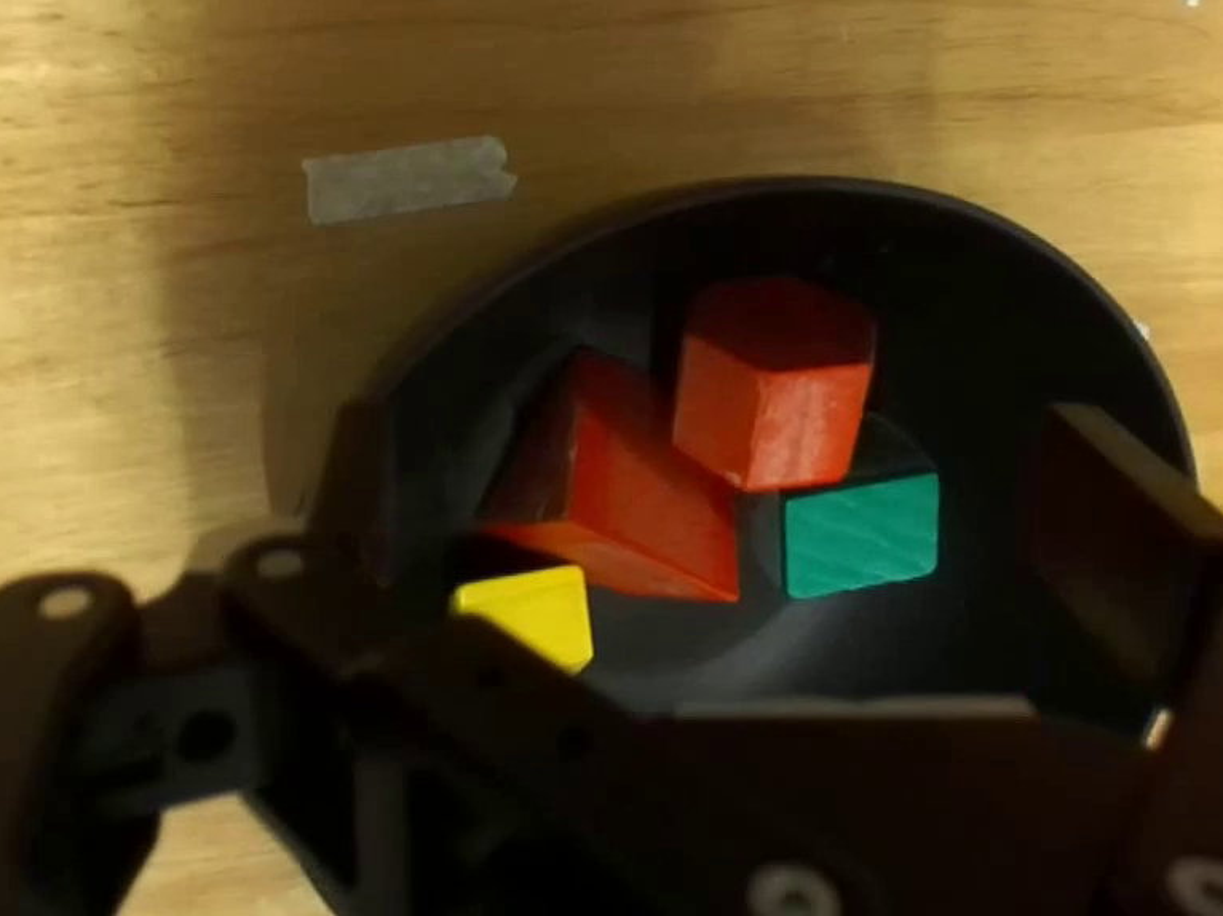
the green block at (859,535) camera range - 23 cm.
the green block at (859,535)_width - 3 cm.
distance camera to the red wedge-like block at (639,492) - 22 cm.
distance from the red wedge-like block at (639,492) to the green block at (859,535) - 5 cm.
